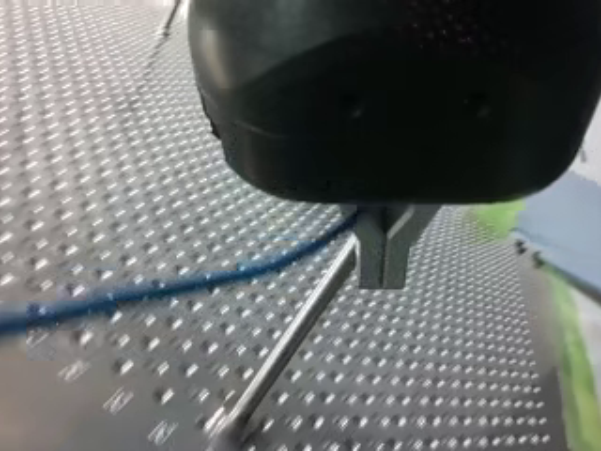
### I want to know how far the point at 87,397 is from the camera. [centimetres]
That's 20.9cm.

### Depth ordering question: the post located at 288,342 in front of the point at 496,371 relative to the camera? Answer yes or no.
Yes.

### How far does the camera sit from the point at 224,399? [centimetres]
Approximately 24.2cm.

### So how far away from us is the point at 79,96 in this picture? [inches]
Close to 16.8in.

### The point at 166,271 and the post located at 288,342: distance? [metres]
Just about 0.107m.

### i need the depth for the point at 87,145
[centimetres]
The camera is 36.9cm from the point at 87,145.

